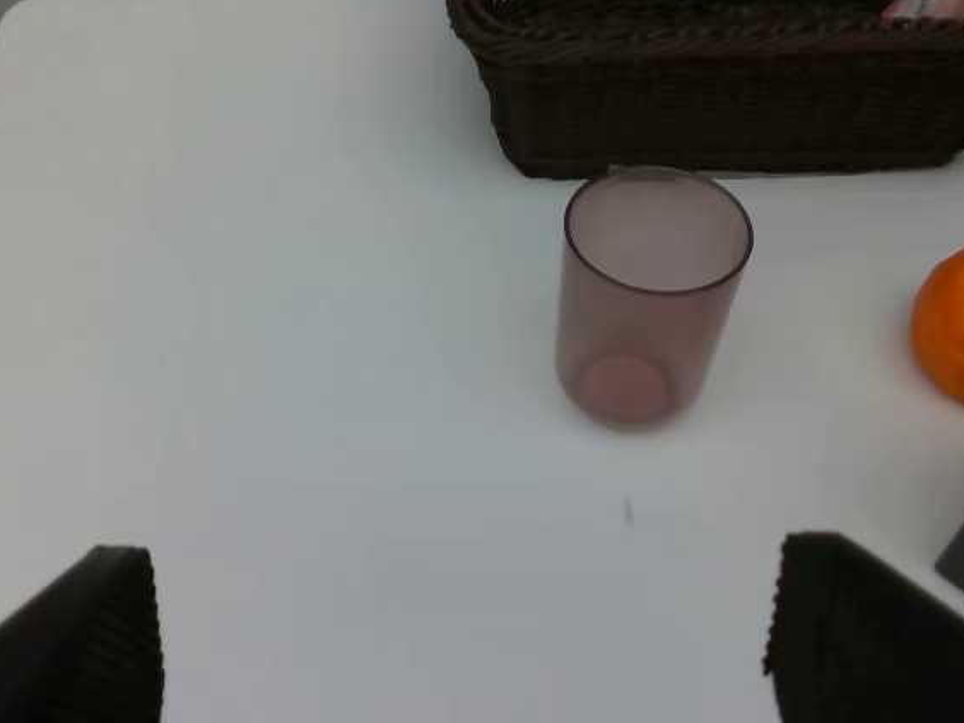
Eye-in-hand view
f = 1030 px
A grasp on the pink cup at (652, 296) requires a jaw opening of about 0.064 metres.
Measured end to end, the pink cup at (652, 296) is approximately 0.108 metres.
Measured from the camera, the pink cup at (652, 296) is 0.363 metres away.
The range from the camera to the dark basket at (703, 108) is 0.492 metres.
